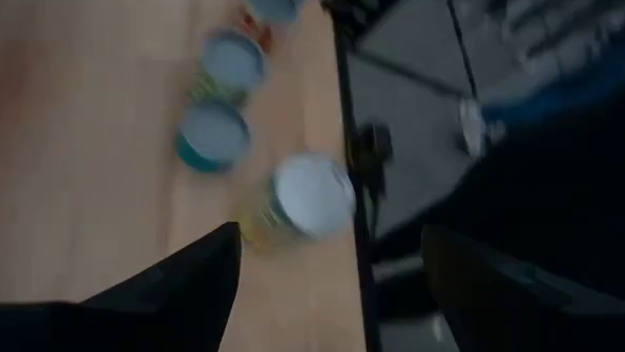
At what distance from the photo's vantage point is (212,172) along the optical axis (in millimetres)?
318

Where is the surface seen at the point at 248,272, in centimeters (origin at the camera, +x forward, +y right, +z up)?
(30.1, -5.7, -8.6)

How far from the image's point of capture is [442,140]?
1876mm

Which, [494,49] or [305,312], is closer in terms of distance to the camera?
[305,312]

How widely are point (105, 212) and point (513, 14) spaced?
269.5 centimetres

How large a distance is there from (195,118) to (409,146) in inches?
59.87

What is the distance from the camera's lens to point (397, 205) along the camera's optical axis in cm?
151.7

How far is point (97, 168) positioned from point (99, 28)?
0.457 ft

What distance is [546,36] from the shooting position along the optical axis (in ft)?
6.847

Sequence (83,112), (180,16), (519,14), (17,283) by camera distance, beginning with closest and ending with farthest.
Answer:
(17,283) < (83,112) < (180,16) < (519,14)

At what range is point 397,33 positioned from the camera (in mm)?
2014

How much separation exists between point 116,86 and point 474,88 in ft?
7.559

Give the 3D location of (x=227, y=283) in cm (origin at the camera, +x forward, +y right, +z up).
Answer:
(9.0, -2.3, -2.9)

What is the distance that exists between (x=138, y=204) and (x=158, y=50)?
0.160m

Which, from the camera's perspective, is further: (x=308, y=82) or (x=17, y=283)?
(x=308, y=82)

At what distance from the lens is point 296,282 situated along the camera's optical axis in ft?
1.058

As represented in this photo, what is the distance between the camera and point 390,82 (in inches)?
71.34

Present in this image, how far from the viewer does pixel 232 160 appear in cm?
30.9

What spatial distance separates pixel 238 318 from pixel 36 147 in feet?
0.678

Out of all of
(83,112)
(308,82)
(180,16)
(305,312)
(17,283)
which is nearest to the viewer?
(17,283)

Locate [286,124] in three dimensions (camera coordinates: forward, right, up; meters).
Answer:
(0.387, -0.030, 0.058)

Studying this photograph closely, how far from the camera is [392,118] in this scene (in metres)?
1.711

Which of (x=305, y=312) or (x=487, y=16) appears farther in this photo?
(x=487, y=16)
